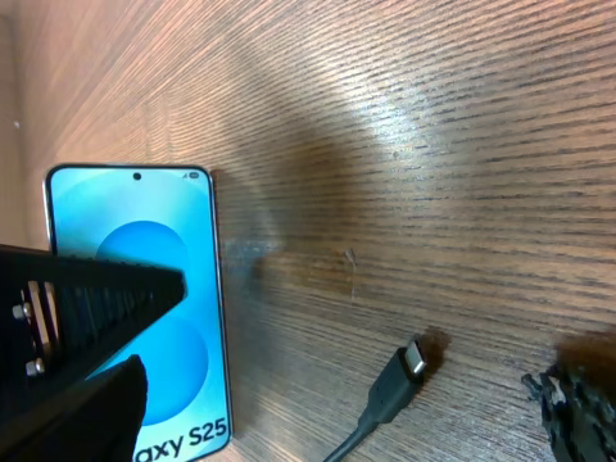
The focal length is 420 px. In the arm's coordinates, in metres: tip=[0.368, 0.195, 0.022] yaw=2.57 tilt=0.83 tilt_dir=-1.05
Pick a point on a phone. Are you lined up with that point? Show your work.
Phone: pixel (130, 212)
Where the gripper would land if lowered vertically: (433, 343)
Gap right in the picture ≈ -0.128 m
Gap up in the picture ≈ 0.034 m
Picture right, in the arm's axes = (cos(yaw), sin(yaw)) = (cos(2.57), sin(2.57)) = (-0.841, 0.541)
Picture up, in the arm's axes = (-sin(yaw), cos(yaw)) = (-0.541, -0.841)
Move = gap right × picture right + gap up × picture up = -0.128 × (-0.841, 0.541) + 0.034 × (-0.541, -0.841) = (0.089, -0.098) m
Goal = tip + move = (0.368, 0.195) + (0.089, -0.098) = (0.457, 0.097) m
Distance to move = √(0.089² + (-0.098)²) = 0.132 m
Lined up (within 0.02 m)? 0.132 ≥ 0.02, so no
